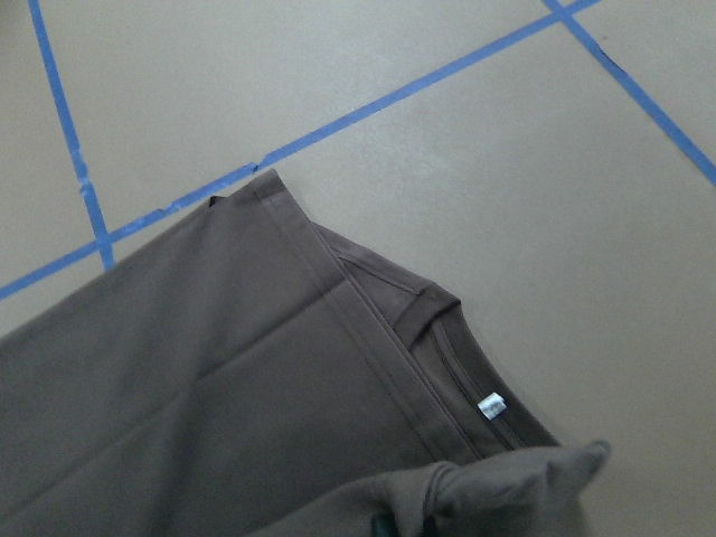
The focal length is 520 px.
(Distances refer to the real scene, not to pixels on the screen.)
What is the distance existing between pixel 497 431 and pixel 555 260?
0.375 feet

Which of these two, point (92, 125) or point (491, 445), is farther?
point (92, 125)

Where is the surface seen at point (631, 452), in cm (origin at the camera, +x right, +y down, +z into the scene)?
(14.9, 10.1, 28.2)

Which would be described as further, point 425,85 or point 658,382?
point 425,85

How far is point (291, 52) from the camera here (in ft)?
1.42

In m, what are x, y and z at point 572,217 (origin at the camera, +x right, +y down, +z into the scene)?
(0.140, -0.032, 0.339)

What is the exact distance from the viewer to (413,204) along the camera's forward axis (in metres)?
0.36

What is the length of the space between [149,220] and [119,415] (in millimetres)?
141

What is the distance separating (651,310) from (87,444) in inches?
14.08

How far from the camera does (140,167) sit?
0.41m

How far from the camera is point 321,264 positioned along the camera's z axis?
0.35m

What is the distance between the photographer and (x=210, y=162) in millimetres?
400

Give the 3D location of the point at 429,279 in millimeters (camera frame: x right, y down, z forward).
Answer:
(45, 8, 337)

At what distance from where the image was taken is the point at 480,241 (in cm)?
34.2

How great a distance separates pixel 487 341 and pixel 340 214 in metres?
0.13

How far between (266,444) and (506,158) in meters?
0.25

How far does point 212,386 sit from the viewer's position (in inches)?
12.98

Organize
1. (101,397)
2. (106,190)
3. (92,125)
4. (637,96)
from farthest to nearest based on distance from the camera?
(92,125)
(106,190)
(637,96)
(101,397)

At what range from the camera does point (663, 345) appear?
0.30 metres

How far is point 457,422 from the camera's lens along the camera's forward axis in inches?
11.77

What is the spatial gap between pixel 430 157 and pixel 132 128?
247 mm

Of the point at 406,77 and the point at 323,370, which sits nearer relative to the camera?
the point at 323,370

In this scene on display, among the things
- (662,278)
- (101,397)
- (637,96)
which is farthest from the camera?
(637,96)
